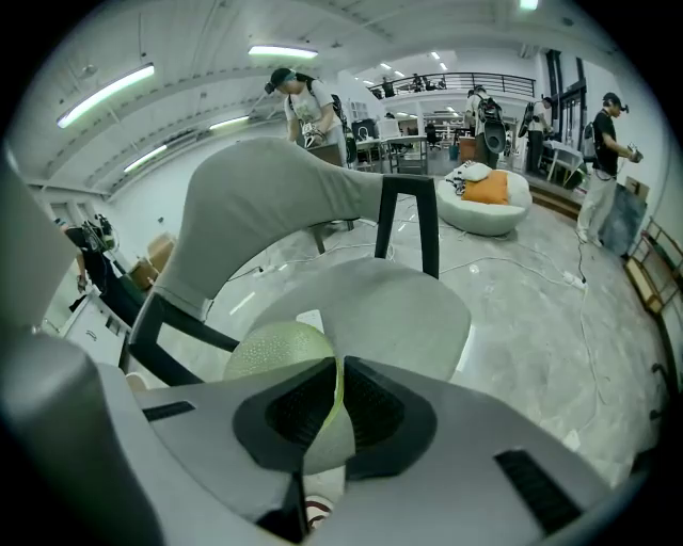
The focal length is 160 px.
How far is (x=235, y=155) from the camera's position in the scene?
28.6 centimetres

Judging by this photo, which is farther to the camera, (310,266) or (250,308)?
(310,266)

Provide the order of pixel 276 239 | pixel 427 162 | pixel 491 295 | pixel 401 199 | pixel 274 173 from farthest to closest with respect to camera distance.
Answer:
pixel 427 162 → pixel 401 199 → pixel 491 295 → pixel 276 239 → pixel 274 173

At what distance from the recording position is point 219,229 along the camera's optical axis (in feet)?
1.007

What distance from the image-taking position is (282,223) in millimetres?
397

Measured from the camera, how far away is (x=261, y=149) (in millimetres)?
307

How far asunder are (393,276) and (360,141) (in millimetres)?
4193

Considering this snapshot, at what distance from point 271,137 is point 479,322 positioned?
1052 mm

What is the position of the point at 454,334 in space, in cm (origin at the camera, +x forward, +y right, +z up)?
(21.7, 17.8, -8.7)

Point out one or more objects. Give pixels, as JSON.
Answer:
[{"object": "mat", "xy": [271, 347]}]

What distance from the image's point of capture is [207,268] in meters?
0.286

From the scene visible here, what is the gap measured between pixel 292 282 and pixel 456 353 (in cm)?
106.9

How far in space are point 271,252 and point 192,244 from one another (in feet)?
4.545

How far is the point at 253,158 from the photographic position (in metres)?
0.306

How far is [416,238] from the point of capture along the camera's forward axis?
1169 millimetres

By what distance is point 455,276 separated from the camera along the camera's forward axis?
0.841m

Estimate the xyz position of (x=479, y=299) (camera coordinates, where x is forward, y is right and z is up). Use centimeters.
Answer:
(70.0, 73.8, -10.6)

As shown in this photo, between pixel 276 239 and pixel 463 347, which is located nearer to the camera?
pixel 463 347
